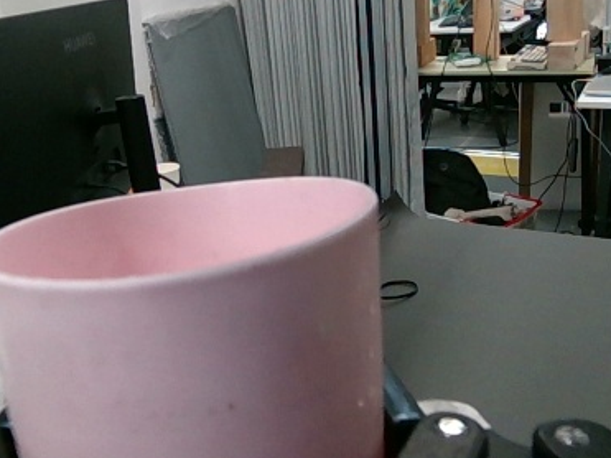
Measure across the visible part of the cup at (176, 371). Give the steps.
Real size ~ 6.0 cm
Opposite edges: (6, 394), (381, 345)
Apparent size = sqrt((381 - 6)**2 + (394 - 345)**2) = 378 px
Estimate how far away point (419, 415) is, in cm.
12.0
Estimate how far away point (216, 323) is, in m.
0.083
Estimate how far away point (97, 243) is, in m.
0.140
